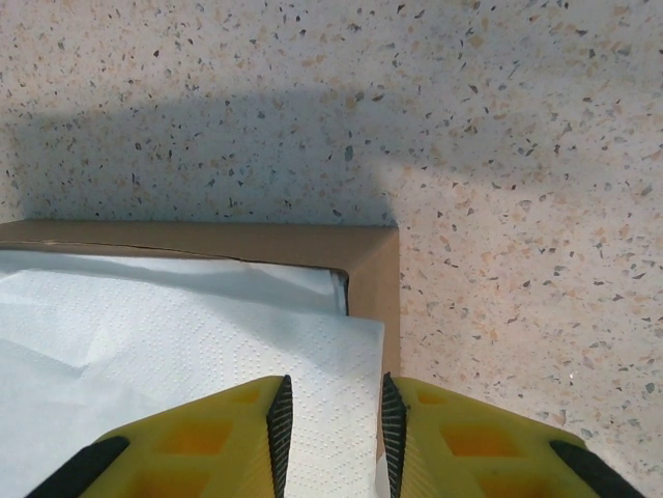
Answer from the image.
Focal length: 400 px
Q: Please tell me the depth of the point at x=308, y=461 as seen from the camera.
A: 10.9 cm, roughly.
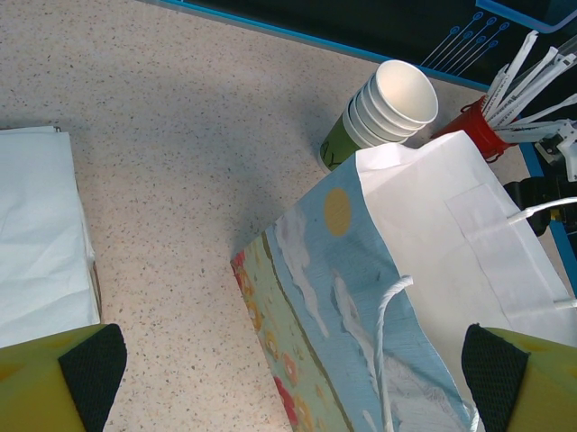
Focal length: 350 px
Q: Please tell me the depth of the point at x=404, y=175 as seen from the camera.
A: 27.7 cm, roughly.
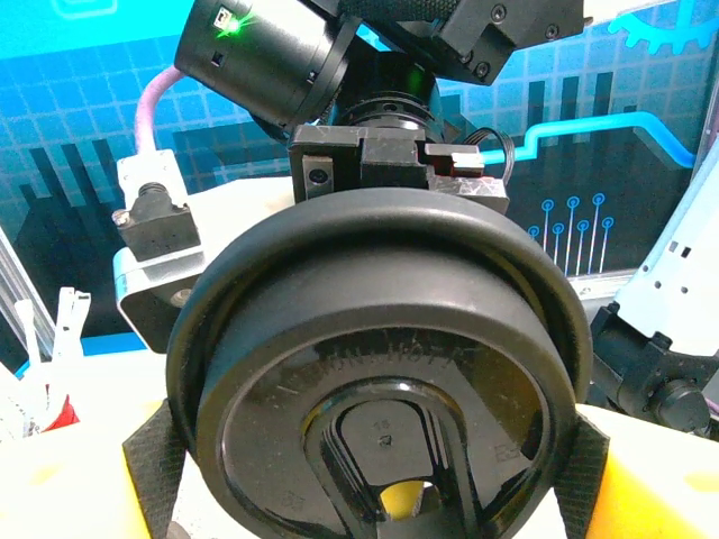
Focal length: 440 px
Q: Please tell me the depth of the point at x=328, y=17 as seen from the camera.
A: 17.8 cm, roughly.
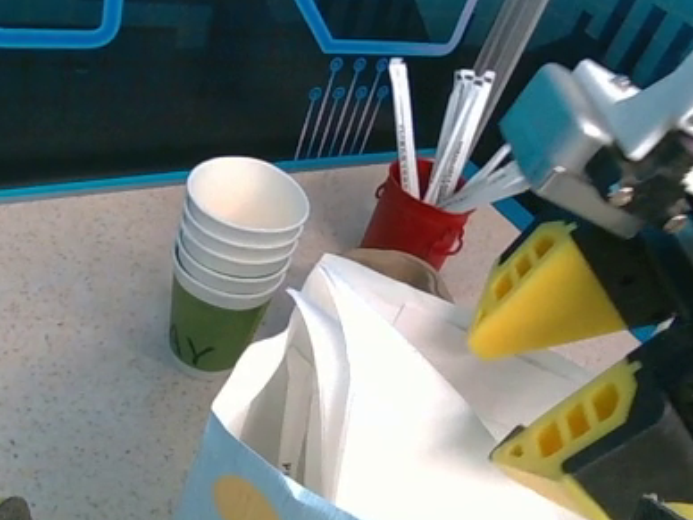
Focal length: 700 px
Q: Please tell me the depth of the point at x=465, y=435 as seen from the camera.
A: 27.8 cm, roughly.
